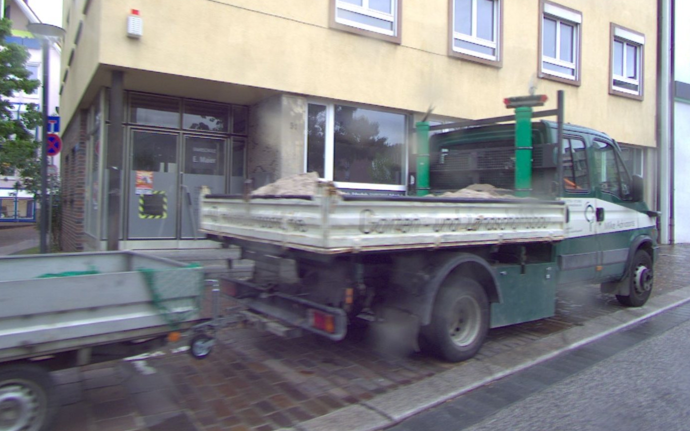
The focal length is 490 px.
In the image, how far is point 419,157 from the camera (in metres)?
6.69

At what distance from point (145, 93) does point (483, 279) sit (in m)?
6.95

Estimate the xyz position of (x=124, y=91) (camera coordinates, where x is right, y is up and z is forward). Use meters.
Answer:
(-4.03, 2.18, 8.58)

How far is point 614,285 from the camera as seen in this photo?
684 cm

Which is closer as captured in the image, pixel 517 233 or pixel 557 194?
pixel 517 233

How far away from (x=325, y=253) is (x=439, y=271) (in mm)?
1303

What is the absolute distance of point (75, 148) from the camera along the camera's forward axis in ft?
40.5

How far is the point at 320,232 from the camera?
349 centimetres

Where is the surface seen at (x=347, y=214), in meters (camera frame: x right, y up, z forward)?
(0.01, 0.01, 3.63)

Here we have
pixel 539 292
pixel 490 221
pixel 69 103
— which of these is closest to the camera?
pixel 490 221

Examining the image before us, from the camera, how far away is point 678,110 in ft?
53.9

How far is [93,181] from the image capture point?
891 cm

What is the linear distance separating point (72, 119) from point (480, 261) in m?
10.4

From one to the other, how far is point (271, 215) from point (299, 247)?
1.50 feet

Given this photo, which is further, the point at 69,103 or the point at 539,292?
the point at 69,103

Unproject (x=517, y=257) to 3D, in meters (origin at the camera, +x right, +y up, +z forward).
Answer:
(1.73, -0.40, 5.22)

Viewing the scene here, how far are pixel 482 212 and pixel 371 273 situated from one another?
1.14 meters

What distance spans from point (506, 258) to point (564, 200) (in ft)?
3.91

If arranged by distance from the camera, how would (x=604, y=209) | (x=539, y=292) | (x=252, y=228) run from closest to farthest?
1. (x=252, y=228)
2. (x=539, y=292)
3. (x=604, y=209)

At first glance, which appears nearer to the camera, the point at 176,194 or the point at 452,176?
the point at 452,176

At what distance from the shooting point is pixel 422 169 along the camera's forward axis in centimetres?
676

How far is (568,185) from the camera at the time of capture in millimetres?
6037

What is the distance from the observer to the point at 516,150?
18.4 feet
